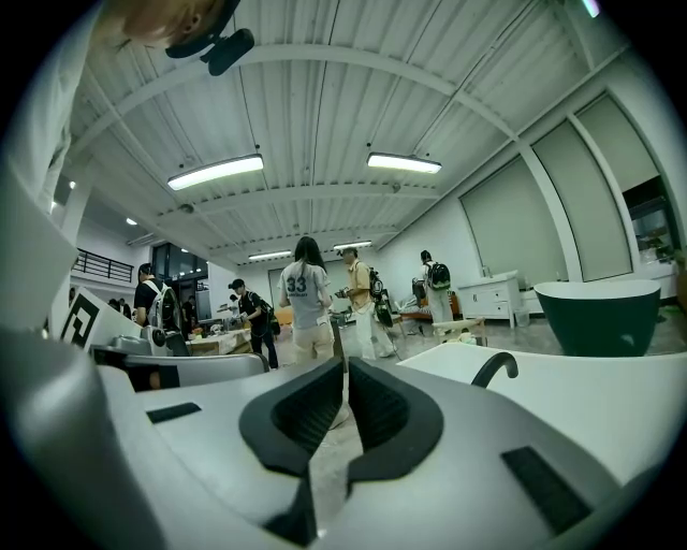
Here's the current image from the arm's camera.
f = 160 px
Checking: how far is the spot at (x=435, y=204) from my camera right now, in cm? Around 352 centimetres.
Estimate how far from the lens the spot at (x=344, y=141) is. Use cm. Roughly 171 centimetres from the viewpoint.
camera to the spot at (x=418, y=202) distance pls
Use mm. 3632 millimetres.
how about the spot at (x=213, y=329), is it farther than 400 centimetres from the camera no
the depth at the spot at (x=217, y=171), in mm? Looks like 1303 millimetres.
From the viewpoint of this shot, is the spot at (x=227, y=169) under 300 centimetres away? yes
